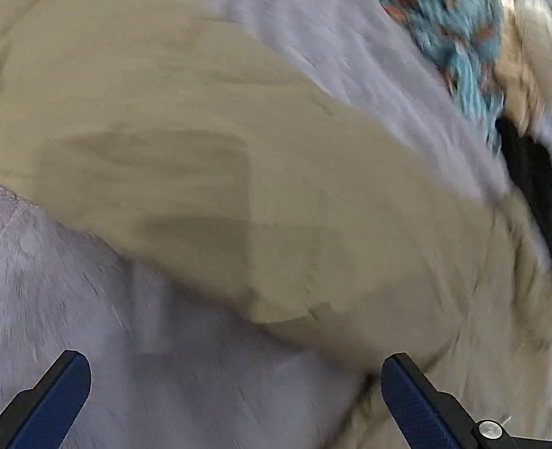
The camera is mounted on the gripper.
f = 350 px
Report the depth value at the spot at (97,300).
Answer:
0.123 meters
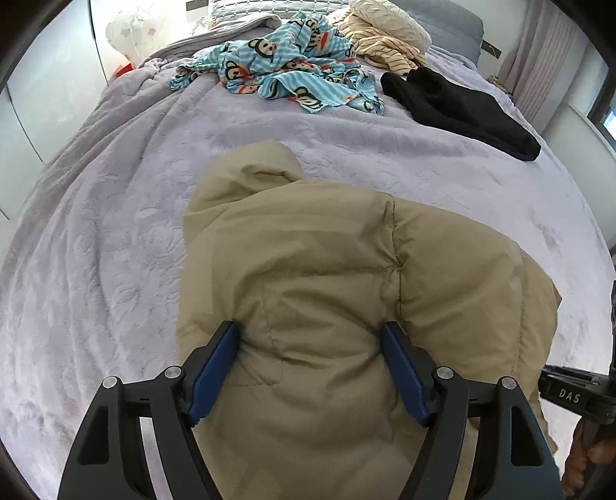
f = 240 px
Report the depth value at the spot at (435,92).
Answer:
0.365 meters
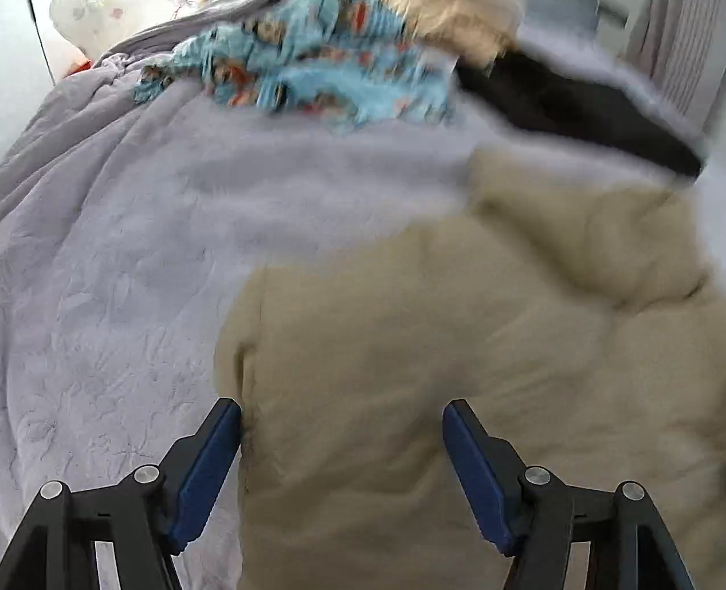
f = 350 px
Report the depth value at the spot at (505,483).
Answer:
0.071 meters
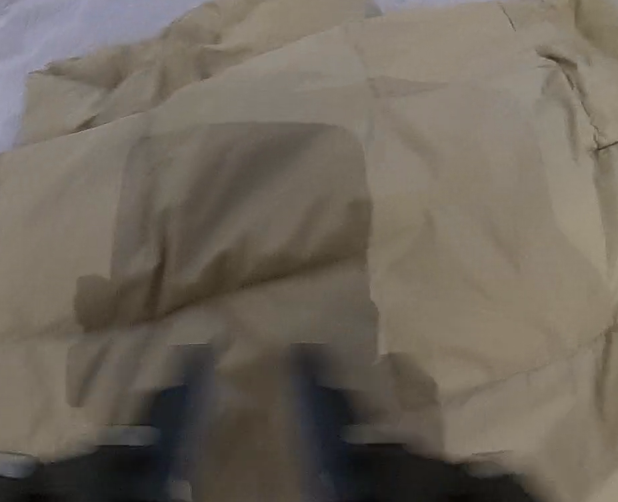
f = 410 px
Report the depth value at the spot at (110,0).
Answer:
0.303 meters
